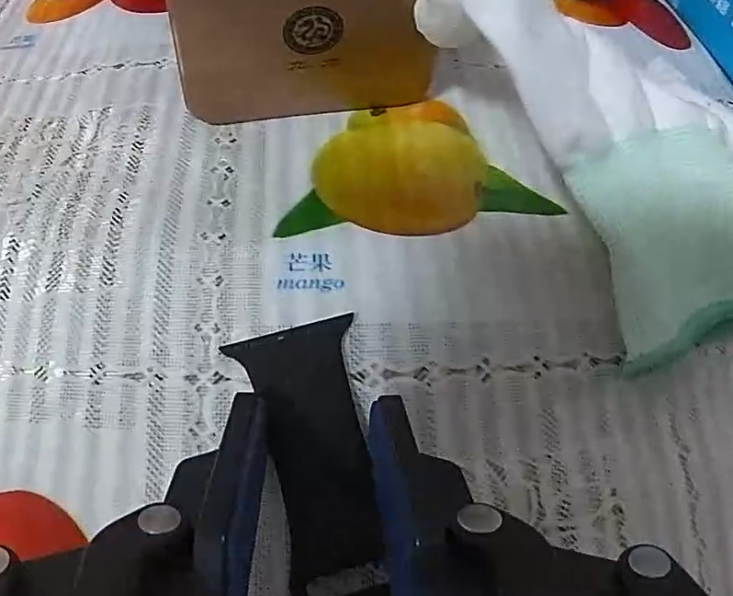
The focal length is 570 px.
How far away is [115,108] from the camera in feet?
0.563

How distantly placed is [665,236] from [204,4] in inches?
5.39

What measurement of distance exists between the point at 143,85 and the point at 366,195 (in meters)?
0.092

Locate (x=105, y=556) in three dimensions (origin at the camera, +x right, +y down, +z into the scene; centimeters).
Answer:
(-3.5, 3.6, 6.5)

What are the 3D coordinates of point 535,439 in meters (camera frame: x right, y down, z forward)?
(0.041, 0.035, 0.131)

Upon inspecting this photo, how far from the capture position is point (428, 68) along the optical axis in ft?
0.561

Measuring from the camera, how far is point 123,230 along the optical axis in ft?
0.483

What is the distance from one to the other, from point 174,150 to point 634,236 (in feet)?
0.444

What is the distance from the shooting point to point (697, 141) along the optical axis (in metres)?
0.139

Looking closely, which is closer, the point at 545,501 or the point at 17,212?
the point at 545,501

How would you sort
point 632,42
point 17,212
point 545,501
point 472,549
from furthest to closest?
point 632,42, point 17,212, point 545,501, point 472,549

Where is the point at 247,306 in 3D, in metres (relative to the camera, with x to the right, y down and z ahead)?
(-0.030, 0.002, 0.140)

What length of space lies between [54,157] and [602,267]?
17.4cm

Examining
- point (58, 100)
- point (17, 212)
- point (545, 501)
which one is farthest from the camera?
point (58, 100)

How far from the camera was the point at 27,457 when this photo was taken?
0.114 metres

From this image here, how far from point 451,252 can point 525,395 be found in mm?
44

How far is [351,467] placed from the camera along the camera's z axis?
0.124 meters

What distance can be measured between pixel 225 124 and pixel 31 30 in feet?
0.384

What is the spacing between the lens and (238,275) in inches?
5.67

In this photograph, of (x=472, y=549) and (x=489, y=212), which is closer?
(x=472, y=549)

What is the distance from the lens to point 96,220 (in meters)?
0.148

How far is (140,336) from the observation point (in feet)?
0.437

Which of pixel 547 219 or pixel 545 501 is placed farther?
pixel 547 219
